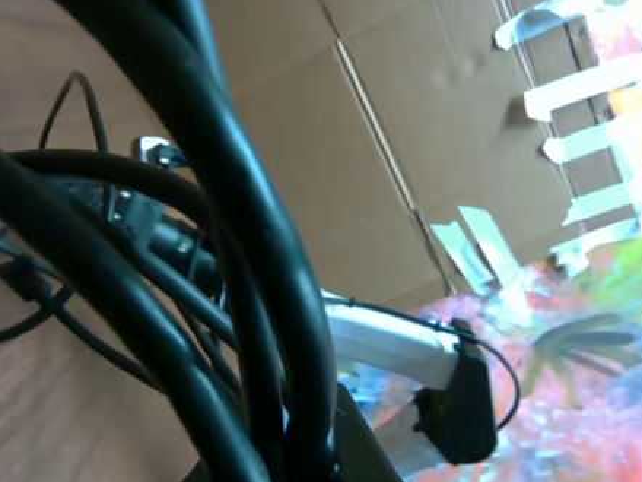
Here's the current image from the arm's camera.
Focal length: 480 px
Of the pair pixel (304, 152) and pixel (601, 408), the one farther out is pixel (601, 408).
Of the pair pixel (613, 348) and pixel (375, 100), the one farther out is pixel (613, 348).
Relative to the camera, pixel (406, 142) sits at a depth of 39 in.
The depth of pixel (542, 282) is 43 in.
